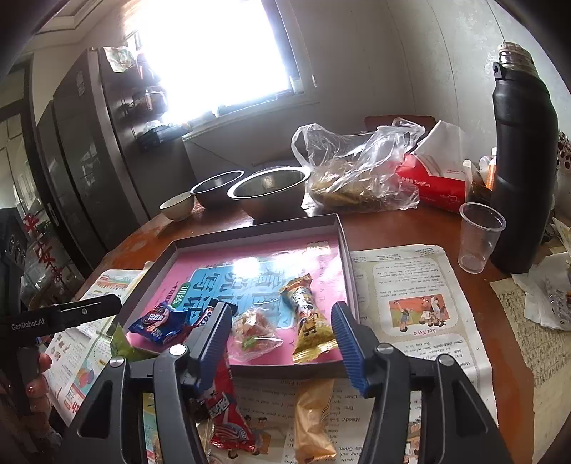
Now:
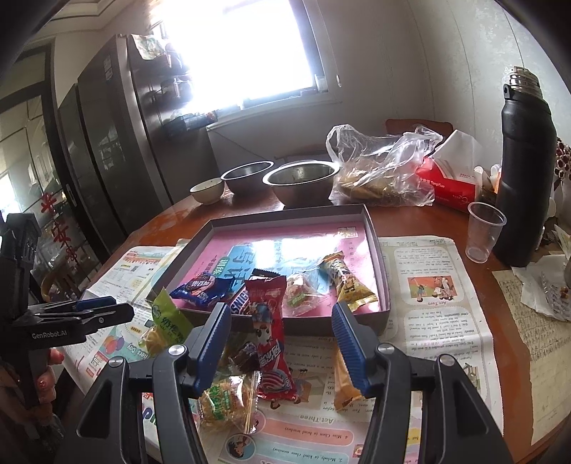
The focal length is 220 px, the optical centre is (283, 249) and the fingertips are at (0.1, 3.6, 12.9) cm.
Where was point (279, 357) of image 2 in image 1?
[229, 410]
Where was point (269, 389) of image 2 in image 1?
[226, 439]
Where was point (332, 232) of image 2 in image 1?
[301, 249]
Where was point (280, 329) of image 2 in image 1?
[227, 380]
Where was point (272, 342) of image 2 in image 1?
[217, 396]
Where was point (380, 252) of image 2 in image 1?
[353, 273]
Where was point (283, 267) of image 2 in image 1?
[244, 295]
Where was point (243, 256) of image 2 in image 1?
[204, 282]
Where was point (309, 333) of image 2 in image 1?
[269, 376]
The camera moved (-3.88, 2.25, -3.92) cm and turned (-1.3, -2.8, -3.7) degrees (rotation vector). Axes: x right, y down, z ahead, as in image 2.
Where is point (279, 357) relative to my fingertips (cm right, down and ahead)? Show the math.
Same point in image 1: (229, 410)
Lens distortion: too large to triangulate
Depth by eye ≈ 17.2 cm
Right of the camera ≈ -0.3 cm
Down from the camera ≈ 9.3 cm
Offset = (right, down, depth) − fingertips = (-0.3, 9.3, 17.2) − (0.1, 3.6, 12.9) = (-0.4, 5.7, 4.3) cm
Between the fingers? no
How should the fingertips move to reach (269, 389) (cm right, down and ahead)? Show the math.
Same point in image 1: (226, 439)
Lens distortion: too large to triangulate
Depth by eye ≈ 16.8 cm
Right of the camera ≈ -1.2 cm
Down from the camera ≈ 12.6 cm
Offset = (right, down, depth) − fingertips = (-1.2, 12.6, 16.8) − (0.1, 3.6, 12.9) = (-1.3, 9.0, 3.9) cm
Between the fingers? no
